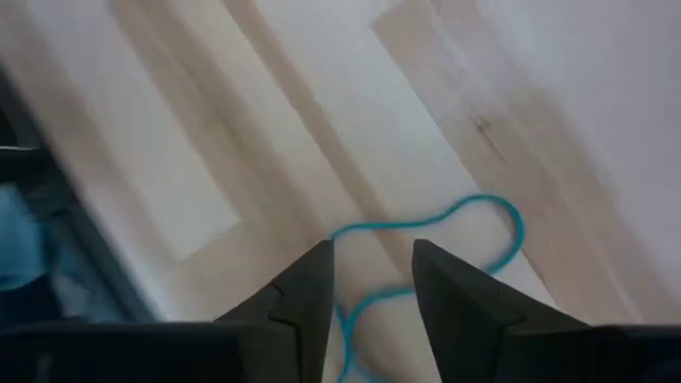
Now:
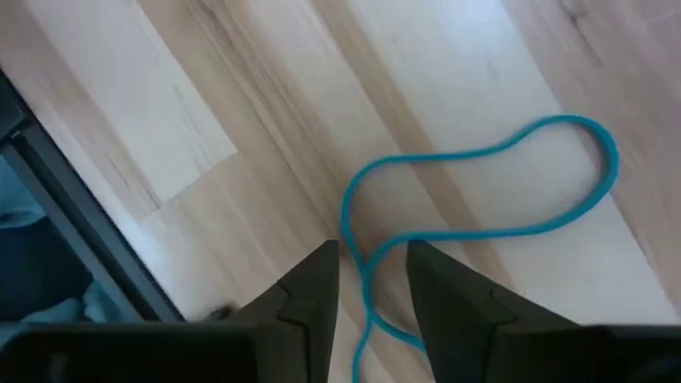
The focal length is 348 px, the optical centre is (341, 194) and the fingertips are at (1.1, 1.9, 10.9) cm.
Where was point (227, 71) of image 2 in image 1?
[236, 161]
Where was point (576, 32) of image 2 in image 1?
[484, 137]
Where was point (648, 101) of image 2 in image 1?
[539, 185]
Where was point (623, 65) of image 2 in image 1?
[519, 160]
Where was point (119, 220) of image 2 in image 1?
[141, 277]
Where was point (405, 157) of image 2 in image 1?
[369, 225]
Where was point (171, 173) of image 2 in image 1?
[189, 237]
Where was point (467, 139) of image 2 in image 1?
[414, 212]
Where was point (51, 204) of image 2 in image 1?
[84, 263]
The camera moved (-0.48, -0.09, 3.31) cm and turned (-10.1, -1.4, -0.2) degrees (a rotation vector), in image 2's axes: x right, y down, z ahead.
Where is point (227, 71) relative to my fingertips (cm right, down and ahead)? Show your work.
Match in image 1: (236, 161)
Lens distortion: small
Without the rotation = (236, 161) rotated by (10.1, 1.4, 0.2) degrees = (242, 97)
Shift in y = 97 − 71 = 26 px
Pixels from centre = 97 − 194 = -97 px
Depth = (focal length × move down − pixels from centre × move ahead) / shift = (348 × (-0.09) − (-97) × 3.31) / 26 = (-31.32 − (-321.07)) / 26 = 289.75 / 26 = 11.1 cm
Right of the camera = (x − centre x) × depth / focal length = (227 − 341) × 11.1 / 348 = -3.6 cm
Down from the camera = (y − centre y) × depth / focal length = (71 − 194) × 11.1 / 348 = -3.9 cm
Offset = (right, down, depth) − fingertips = (-3.6, -3.9, 11.1) − (1.1, 1.9, 10.9) = (-4.7, -5.8, 0.2) cm
Between the fingers? no
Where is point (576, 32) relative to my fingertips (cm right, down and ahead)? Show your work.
Match in image 1: (484, 137)
Lens distortion: small
Without the rotation = (484, 137) rotated by (10.1, 1.4, 0.2) degrees = (501, 71)
Shift in x = 501 − 576 = -75 px
Pixels from centre = 501 − 341 = 160 px
Depth = (focal length × move right − pixels from centre × move ahead) / shift = (348 × (-0.48) − 160 × 3.31) / (-75) = (-167.04 − 529.6) / (-75) = -696.64 / (-75) = 9.3 cm
Right of the camera = (x − centre x) × depth / focal length = (576 − 341) × 9.3 / 348 = 6.3 cm
Down from the camera = (y − centre y) × depth / focal length = (32 − 194) × 9.3 / 348 = -4.3 cm
Offset = (right, down, depth) − fingertips = (6.3, -4.3, 9.3) − (1.1, 1.9, 10.9) = (5.2, -6.2, -1.6) cm
Between the fingers? no
